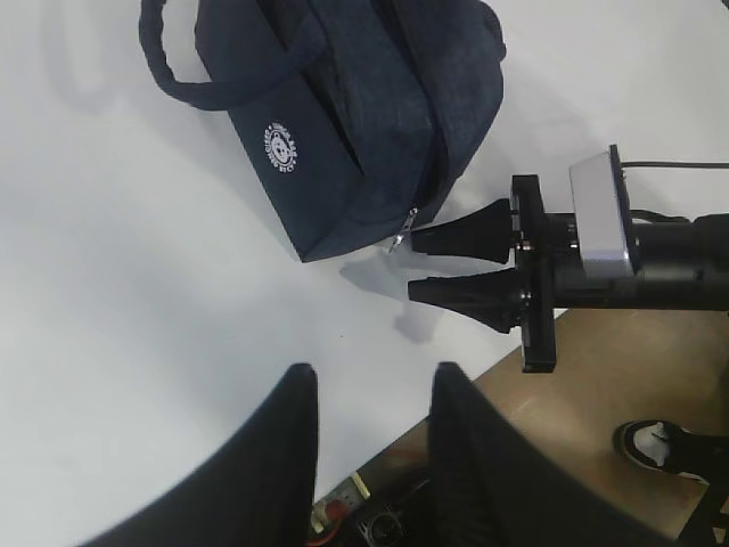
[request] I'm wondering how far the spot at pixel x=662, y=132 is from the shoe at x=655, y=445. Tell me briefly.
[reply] Somewhere around 0.902 m.
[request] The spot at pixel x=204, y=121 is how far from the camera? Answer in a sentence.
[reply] It's roughly 0.466 m from the lens.
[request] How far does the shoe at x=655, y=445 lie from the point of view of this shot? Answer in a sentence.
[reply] The camera is 1.235 m from the shoe at x=655, y=445.
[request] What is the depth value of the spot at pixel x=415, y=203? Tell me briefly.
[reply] Maybe 0.363 m.
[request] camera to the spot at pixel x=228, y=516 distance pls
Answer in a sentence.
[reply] I'd estimate 0.067 m.
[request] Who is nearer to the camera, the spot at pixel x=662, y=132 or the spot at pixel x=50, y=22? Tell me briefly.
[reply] Looks like the spot at pixel x=50, y=22.
